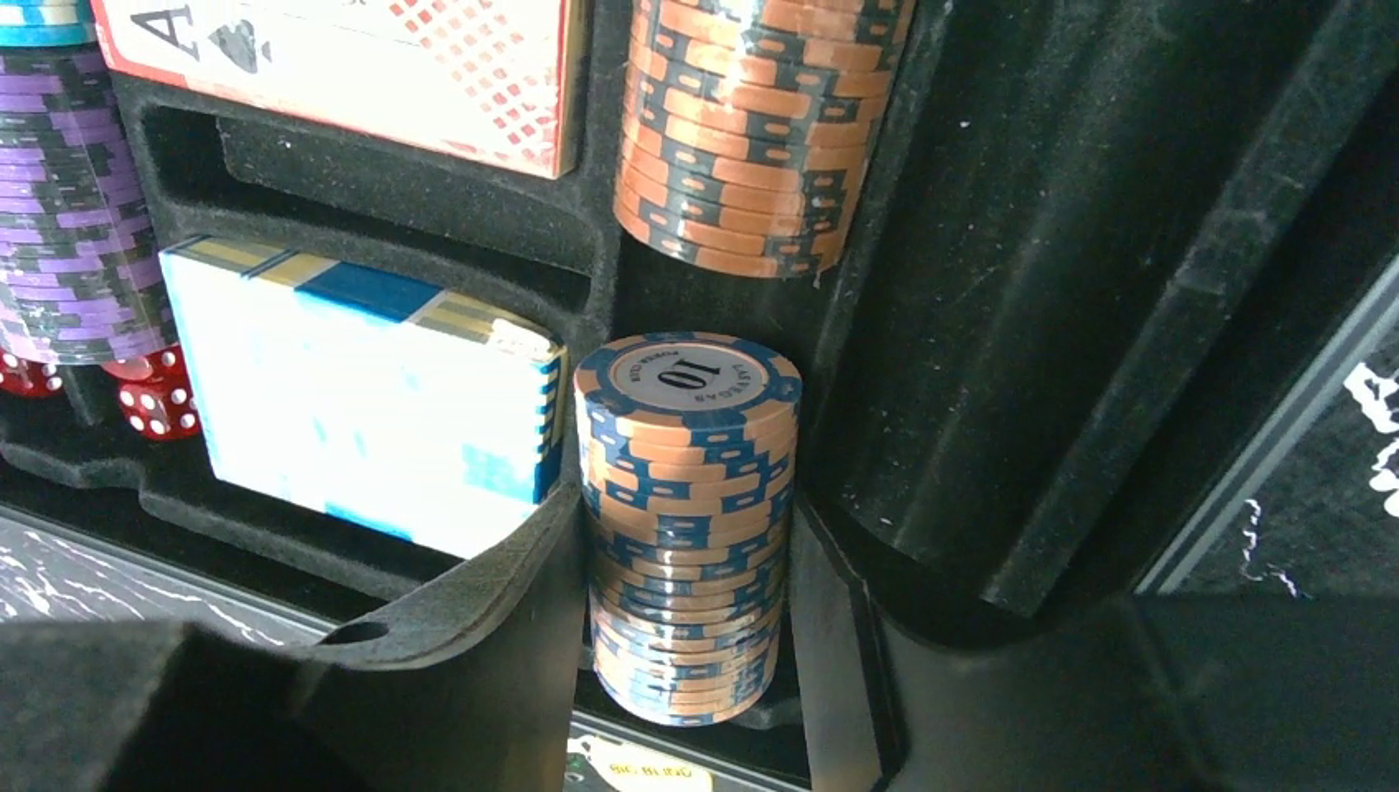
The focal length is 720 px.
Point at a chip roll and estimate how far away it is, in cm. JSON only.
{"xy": [685, 528], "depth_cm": 12.1}
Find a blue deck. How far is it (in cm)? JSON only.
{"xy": [355, 405], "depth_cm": 16.1}
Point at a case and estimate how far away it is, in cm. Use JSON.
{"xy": [1056, 330], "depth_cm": 13.3}
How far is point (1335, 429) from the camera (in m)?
0.142
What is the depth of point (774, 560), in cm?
13.5
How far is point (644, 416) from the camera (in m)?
0.115
